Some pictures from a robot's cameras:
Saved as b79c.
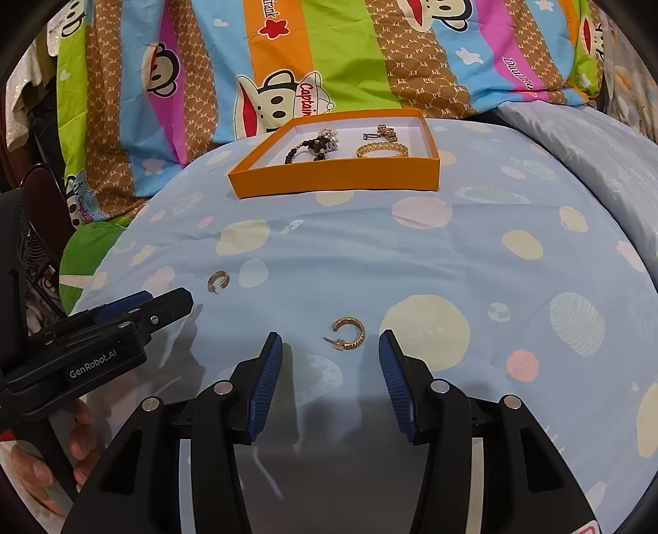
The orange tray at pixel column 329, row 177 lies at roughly 217 millimeters from the camera.
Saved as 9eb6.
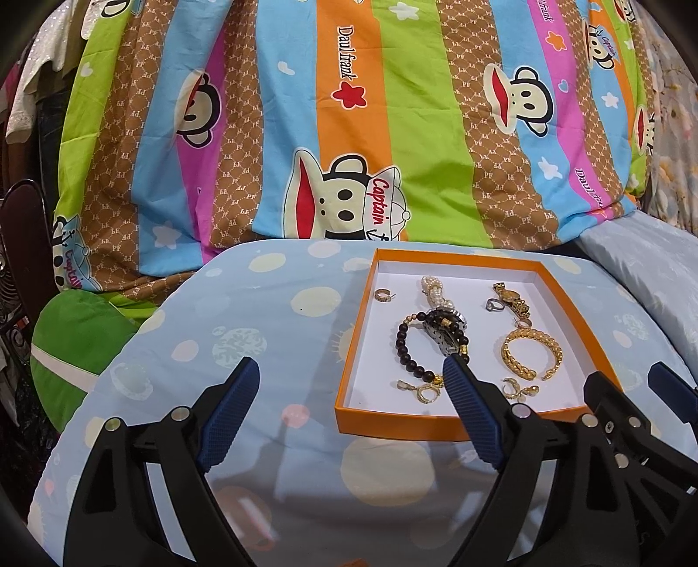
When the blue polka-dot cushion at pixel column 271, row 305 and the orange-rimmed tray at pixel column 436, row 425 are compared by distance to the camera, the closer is the orange-rimmed tray.
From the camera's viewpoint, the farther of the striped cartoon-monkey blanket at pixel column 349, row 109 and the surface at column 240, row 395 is the striped cartoon-monkey blanket at pixel column 349, row 109.
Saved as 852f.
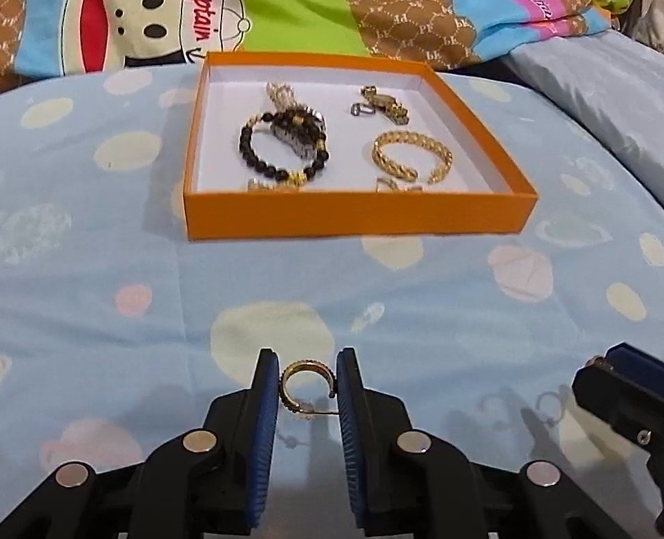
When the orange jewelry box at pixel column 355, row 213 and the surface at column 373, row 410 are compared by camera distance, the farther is the orange jewelry box at pixel column 355, row 213.
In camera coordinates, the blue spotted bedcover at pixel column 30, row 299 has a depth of 175 millimeters.
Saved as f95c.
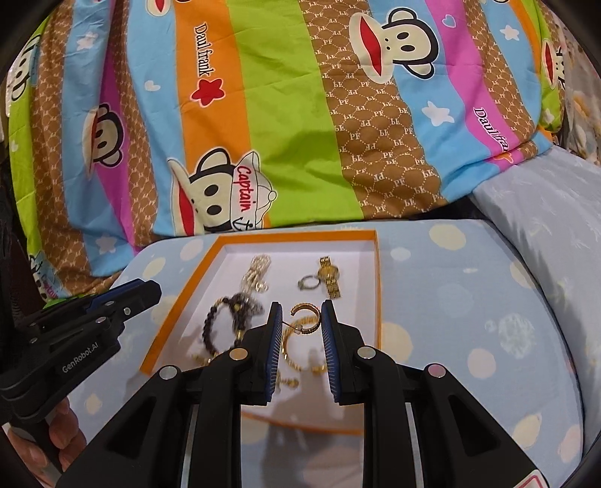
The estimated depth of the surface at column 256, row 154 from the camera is 372 millimeters.
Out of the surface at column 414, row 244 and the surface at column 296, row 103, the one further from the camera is the surface at column 296, row 103.
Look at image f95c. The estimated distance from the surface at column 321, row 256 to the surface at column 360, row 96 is 299 millimeters.
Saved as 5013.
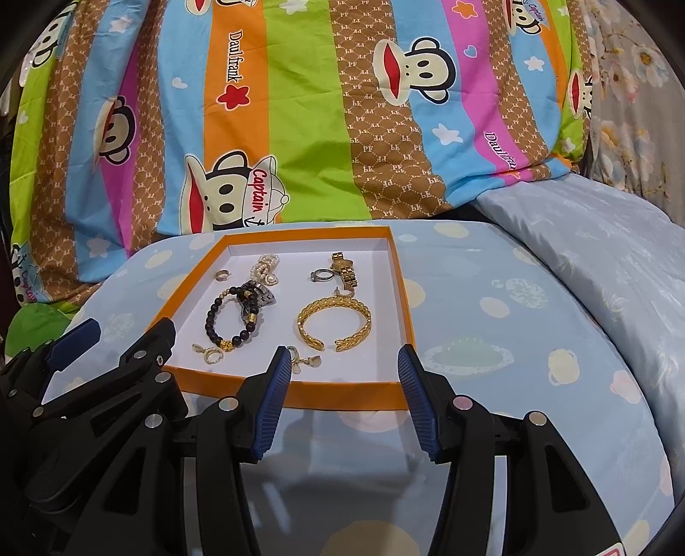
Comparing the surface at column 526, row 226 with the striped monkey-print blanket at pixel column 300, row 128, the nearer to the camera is the surface at column 526, row 226.
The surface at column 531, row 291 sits 230 millimeters from the camera.
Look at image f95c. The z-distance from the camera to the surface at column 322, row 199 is 377 millimeters.
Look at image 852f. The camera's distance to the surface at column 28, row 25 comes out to 321 millimeters.
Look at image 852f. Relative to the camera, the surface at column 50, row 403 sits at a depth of 146 millimeters.
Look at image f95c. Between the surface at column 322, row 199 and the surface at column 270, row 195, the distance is 93 millimeters.
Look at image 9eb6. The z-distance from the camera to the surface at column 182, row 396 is 170 millimeters.
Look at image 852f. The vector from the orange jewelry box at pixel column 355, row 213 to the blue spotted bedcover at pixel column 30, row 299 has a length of 175 millimeters.
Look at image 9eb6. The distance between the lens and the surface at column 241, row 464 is 129 millimeters.
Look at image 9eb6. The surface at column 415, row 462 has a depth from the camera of 129 millimeters.
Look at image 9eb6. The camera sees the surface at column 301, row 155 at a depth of 404 millimeters.
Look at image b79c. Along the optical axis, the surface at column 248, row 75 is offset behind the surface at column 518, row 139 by 119 millimeters.
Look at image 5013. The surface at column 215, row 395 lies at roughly 157 millimeters from the camera.
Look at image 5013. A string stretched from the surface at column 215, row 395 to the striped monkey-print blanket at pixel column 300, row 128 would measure 450 millimeters.
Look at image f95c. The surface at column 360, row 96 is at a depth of 337 millimeters.
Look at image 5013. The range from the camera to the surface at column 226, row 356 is 192 millimeters.
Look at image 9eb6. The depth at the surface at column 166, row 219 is 434 millimeters.
